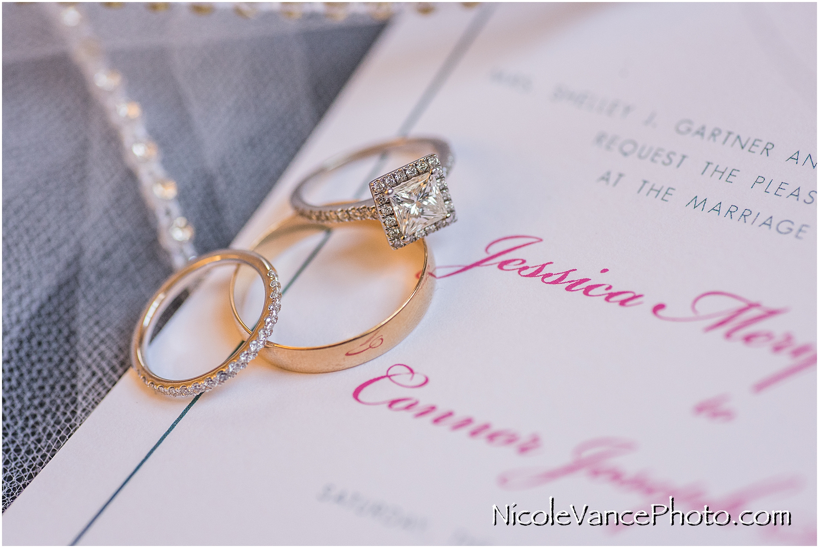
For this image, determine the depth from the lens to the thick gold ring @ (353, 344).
108 mm
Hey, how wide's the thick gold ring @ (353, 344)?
20 mm
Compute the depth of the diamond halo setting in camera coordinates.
113 mm
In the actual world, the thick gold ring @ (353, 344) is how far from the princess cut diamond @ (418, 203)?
17 mm
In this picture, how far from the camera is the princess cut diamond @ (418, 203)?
113 mm
